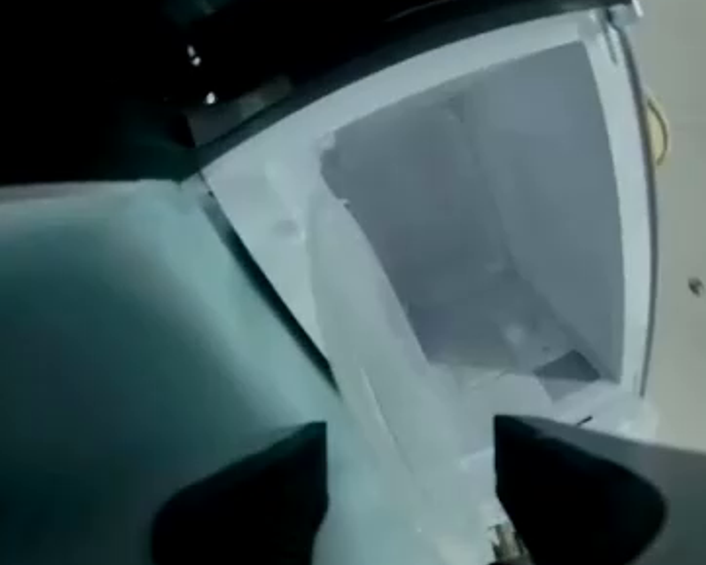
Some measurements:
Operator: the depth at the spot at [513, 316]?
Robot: 0.352 m
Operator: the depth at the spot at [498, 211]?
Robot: 0.391 m
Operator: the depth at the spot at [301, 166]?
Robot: 0.143 m
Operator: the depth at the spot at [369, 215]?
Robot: 0.418 m
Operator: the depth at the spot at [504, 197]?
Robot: 0.344 m
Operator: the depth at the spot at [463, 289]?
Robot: 0.452 m
